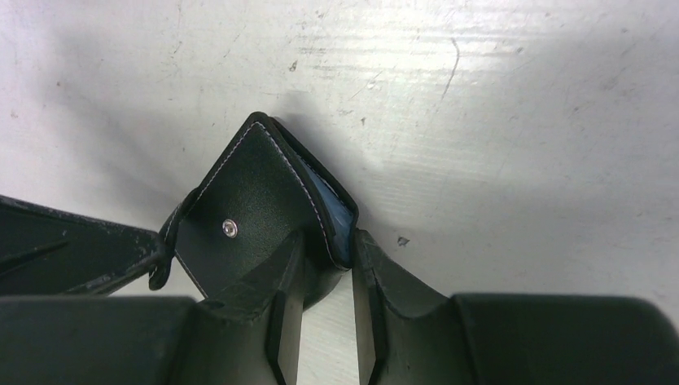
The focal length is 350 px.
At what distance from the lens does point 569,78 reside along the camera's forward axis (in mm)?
109

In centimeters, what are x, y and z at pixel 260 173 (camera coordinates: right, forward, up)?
(-3.2, 14.3, 0.8)

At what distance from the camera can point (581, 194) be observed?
0.380 ft

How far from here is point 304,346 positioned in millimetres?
191

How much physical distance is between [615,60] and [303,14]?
0.108 meters

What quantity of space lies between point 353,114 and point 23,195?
31.1cm

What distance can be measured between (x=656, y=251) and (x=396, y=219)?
8.5 cm

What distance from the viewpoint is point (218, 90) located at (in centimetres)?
17.0

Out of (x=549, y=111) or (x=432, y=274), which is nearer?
(x=549, y=111)

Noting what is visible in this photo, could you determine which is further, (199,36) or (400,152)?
(199,36)

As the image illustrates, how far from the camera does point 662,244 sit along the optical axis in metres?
0.110

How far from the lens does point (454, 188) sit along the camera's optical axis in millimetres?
133

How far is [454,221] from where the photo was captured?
13.7 cm

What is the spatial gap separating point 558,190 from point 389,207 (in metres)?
0.061

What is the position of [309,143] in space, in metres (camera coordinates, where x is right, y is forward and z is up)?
(-0.013, 0.155, 0.022)

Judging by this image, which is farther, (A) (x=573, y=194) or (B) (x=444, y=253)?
(B) (x=444, y=253)

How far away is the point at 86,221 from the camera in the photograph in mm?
146

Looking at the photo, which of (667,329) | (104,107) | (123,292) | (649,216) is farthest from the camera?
(123,292)

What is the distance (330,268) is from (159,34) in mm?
145

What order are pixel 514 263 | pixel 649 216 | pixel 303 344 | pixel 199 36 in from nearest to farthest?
pixel 649 216 < pixel 514 263 < pixel 199 36 < pixel 303 344

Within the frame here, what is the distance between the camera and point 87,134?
8.93 inches

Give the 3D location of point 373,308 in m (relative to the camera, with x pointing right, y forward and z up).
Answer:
(0.007, 0.074, -0.024)
